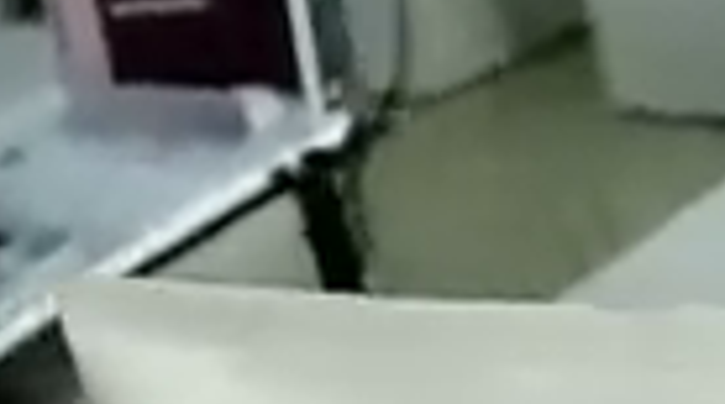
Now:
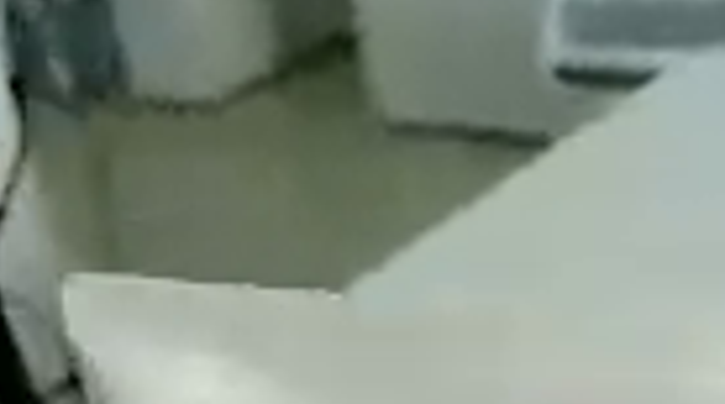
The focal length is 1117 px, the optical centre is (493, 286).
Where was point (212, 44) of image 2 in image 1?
[444, 39]
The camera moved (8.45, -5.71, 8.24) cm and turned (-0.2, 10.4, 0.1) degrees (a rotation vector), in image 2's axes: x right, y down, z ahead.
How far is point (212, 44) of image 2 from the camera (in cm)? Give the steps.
Same point in image 1: (444, 39)
Lens distortion: too large to triangulate
Depth ~ 345.8 cm
